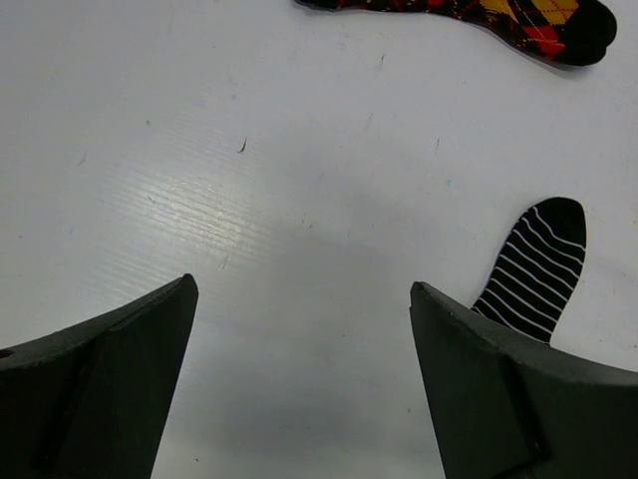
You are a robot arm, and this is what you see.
Work out how far the point at (52, 30) is from the camera's viewpoint. The camera is 274mm from the point at (52, 30).
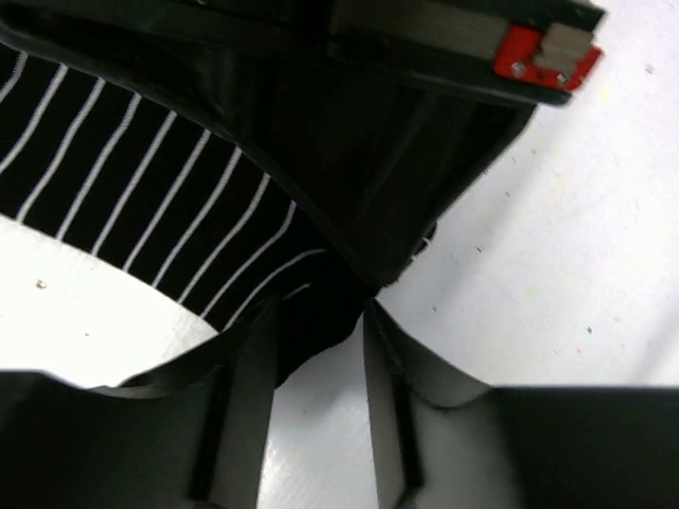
Work out how far the point at (541, 179) is from the camera's viewpoint. The camera is 166mm from the point at (541, 179).
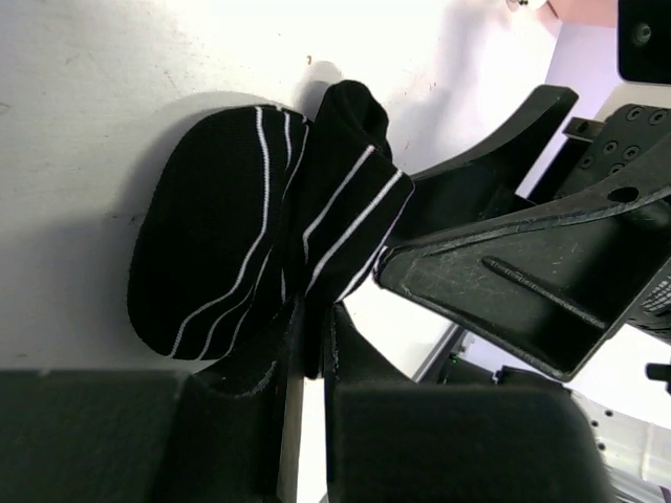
Work out how far the point at (288, 301) is from the camera's viewpoint. The camera is 130mm from the point at (288, 301).
